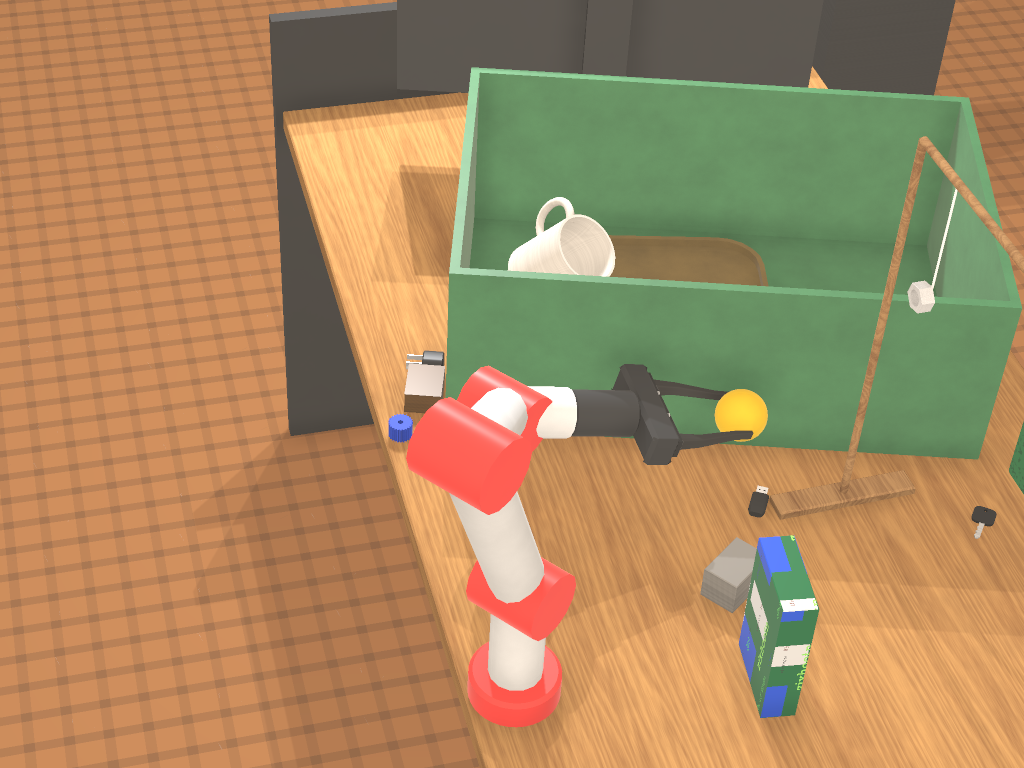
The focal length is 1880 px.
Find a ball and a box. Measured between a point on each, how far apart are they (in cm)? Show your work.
Ball: at (741, 412), depth ≈ 199.5 cm
Box: at (778, 626), depth ≈ 173.7 cm
Difference across the image ≈ 19.4 cm
Depth difference = 199.5 - 173.7 = 25.8 cm
Straight-line distance = √(difference across the image² + depth difference²) = √(19.4² + 25.8²) = 32.3 cm
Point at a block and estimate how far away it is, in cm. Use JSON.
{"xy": [423, 387], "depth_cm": 211.9}
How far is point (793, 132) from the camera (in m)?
2.29
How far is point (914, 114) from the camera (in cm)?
226.9
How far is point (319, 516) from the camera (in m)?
2.84
